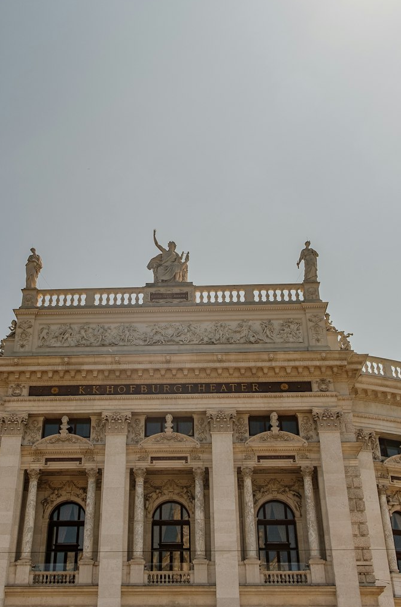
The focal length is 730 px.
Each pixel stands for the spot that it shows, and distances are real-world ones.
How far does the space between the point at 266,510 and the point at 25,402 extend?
12751 millimetres

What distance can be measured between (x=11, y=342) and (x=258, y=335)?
12.6 m

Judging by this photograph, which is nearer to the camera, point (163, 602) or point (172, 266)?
point (163, 602)

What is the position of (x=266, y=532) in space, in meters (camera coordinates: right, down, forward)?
(3.07, 10.76, 34.48)

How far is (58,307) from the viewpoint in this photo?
124ft

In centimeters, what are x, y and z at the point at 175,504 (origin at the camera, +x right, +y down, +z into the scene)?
(-123, 970, 3513)

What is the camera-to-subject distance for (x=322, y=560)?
3239 cm

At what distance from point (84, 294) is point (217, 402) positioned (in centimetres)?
931

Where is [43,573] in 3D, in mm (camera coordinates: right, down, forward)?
(-6974, 12060, 32257)

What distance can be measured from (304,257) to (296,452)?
10.7 meters

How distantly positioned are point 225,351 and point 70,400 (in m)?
7.98

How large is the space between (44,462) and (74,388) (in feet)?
12.5

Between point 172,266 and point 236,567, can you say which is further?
point 172,266

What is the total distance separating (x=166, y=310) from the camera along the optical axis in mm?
37550

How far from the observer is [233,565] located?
104ft

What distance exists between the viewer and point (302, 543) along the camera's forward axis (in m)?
34.0

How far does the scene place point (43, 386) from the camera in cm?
3587

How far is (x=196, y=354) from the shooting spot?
35632 mm

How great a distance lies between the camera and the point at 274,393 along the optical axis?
35574 mm

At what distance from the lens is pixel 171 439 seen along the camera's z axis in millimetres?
34468
